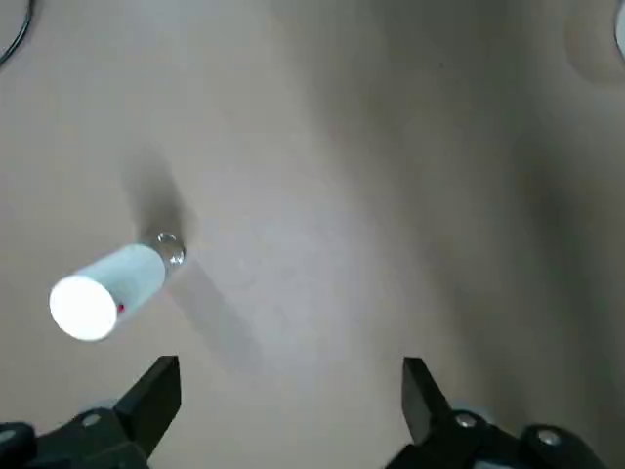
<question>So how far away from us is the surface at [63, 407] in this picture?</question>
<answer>567 mm</answer>
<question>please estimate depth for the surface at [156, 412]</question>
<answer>123 mm</answer>
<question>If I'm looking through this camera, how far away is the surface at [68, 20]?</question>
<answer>441 mm</answer>
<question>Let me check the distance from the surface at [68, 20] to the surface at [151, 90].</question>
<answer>119 mm</answer>
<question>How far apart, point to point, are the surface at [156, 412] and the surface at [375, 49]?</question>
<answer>443 mm</answer>
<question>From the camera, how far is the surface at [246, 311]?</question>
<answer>525 mm</answer>
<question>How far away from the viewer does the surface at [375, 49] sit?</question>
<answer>443 mm</answer>
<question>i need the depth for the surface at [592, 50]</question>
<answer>439 mm</answer>
